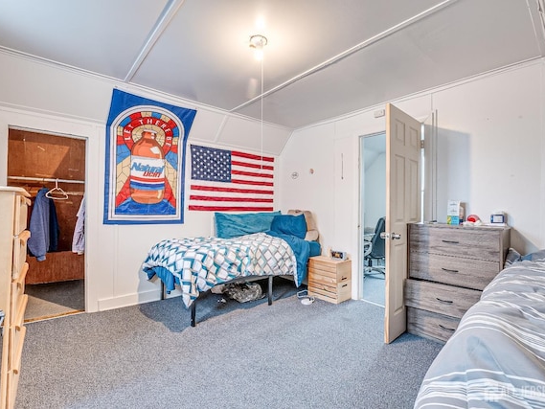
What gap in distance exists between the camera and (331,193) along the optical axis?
4105 mm

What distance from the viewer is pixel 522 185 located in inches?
97.3

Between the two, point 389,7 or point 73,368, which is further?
point 73,368

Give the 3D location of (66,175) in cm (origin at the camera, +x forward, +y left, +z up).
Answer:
(459, 336, 47)

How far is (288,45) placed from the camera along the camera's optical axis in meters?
2.25

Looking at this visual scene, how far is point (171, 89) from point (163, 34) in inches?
44.0

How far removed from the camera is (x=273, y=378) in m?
1.96

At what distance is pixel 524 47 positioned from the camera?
222 centimetres

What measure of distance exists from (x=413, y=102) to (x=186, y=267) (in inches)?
123

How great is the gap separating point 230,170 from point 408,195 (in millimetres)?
2651

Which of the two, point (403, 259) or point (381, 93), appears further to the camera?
point (381, 93)

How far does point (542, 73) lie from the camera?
2.38 metres

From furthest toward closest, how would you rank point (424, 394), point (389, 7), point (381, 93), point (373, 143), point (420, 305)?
1. point (373, 143)
2. point (381, 93)
3. point (420, 305)
4. point (389, 7)
5. point (424, 394)

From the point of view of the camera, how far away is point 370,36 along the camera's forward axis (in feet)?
6.91

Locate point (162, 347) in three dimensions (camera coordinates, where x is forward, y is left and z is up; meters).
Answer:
(2.42, 0.95, -1.23)

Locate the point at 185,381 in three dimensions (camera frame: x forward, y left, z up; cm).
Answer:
(194, 61, -123)

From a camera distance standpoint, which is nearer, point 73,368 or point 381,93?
point 73,368

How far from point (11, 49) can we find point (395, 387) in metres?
4.02

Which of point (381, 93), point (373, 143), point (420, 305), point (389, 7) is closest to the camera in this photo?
point (389, 7)

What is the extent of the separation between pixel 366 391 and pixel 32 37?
3604 millimetres

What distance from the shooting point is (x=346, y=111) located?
377 cm

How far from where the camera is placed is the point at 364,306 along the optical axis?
11.1ft

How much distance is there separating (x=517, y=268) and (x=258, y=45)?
2.38 metres
